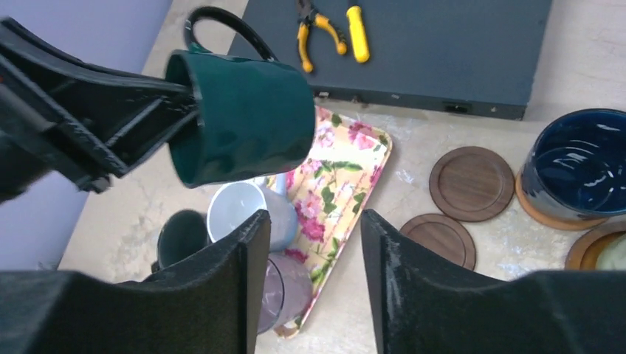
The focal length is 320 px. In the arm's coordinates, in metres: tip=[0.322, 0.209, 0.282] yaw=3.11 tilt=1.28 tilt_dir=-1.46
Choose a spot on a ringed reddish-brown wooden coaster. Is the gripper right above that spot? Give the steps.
Ringed reddish-brown wooden coaster: pixel (431, 228)
Where the gripper would land: (412, 264)
Offset right in the picture ≈ 0.026 m
Offset up in the picture ≈ 0.039 m
Picture right, in the arm's axes = (cos(yaw), sin(yaw)) = (cos(3.11), sin(3.11)) = (-1.000, 0.032)
Picture up, in the arm's axes = (-sin(yaw), cos(yaw)) = (-0.032, -1.000)
Move = offset right · picture right + offset up · picture up = 0.026 · (-1.000, 0.032) + 0.039 · (-0.032, -1.000) = (-0.027, -0.038) m
New position = tip + move = (0.322, 0.209) + (-0.027, -0.038) = (0.295, 0.171) m
Distance to move = √((-0.027)² + (-0.038)²) = 0.047 m
Lined up (within 0.02 m)? 0.047 ≥ 0.02, so no
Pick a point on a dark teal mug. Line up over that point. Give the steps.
Dark teal mug: pixel (246, 141)
Where the gripper would land: (412, 264)
Offset right in the picture ≈ -0.049 m
Offset up in the picture ≈ 0.051 m
Picture right, in the arm's axes = (cos(yaw), sin(yaw)) = (cos(3.11), sin(3.11)) = (-1.000, 0.032)
Picture up, in the arm's axes = (-sin(yaw), cos(yaw)) = (-0.032, -1.000)
Move = offset right · picture right + offset up · picture up = -0.049 · (-1.000, 0.032) + 0.051 · (-0.032, -1.000) = (0.047, -0.053) m
New position = tip + move = (0.322, 0.209) + (0.047, -0.053) = (0.369, 0.156) m
Distance to move = √(0.047² + (-0.053)²) = 0.071 m
Lined up to begin with (within 0.02 m)? 0.071 ≥ 0.02, so no
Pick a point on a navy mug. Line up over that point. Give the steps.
Navy mug: pixel (572, 175)
Where the gripper would land: (412, 264)
Offset right in the picture ≈ 0.172 m
Offset up in the picture ≈ 0.081 m
Picture right, in the arm's axes = (cos(yaw), sin(yaw)) = (cos(3.11), sin(3.11)) = (-1.000, 0.032)
Picture up, in the arm's axes = (-sin(yaw), cos(yaw)) = (-0.032, -1.000)
Move = offset right · picture right + offset up · picture up = 0.172 · (-1.000, 0.032) + 0.081 · (-0.032, -1.000) = (-0.175, -0.075) m
New position = tip + move = (0.322, 0.209) + (-0.175, -0.075) = (0.147, 0.134) m
Distance to move = √((-0.175)² + (-0.075)²) = 0.190 m
Lined up to begin with (within 0.02 m)? 0.190 ≥ 0.02, so no
